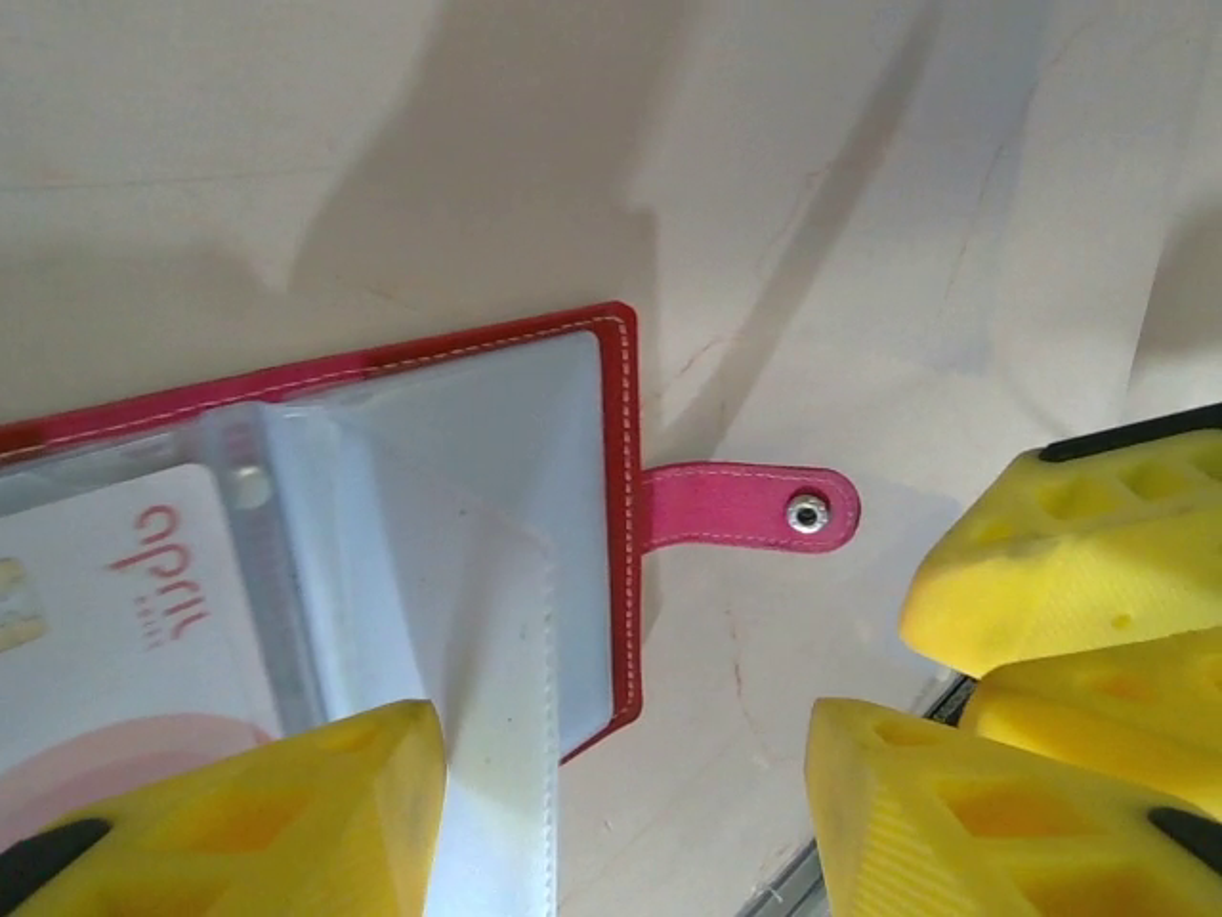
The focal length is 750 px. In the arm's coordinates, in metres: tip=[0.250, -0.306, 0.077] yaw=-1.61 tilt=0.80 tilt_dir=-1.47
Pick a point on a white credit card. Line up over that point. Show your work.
White credit card: at (134, 679)
Going straight down, the gripper lands at: (418, 601)
Gap right in the image ≈ -0.041 m
Gap up in the image ≈ 0.005 m, ignoring height (the point only appears below the landing spot because of the viewpoint)
Image right, in the arm's axes = (cos(yaw), sin(yaw)) = (cos(-1.61), sin(-1.61)) = (-0.039, -0.999)
Image up, in the arm's axes = (-sin(yaw), cos(yaw)) = (0.999, -0.039)
Move = gap right × image right + gap up × image up = -0.041 × (-0.039, -0.999) + 0.005 × (0.999, -0.039) = (0.007, 0.041) m
Goal = tip + move = (0.250, -0.306) + (0.007, 0.041) = (0.257, -0.265) m
Distance to move = √(0.007² + 0.041²) = 0.042 m
Lined up already (within 0.02 m)? 0.042 ≥ 0.02, so no
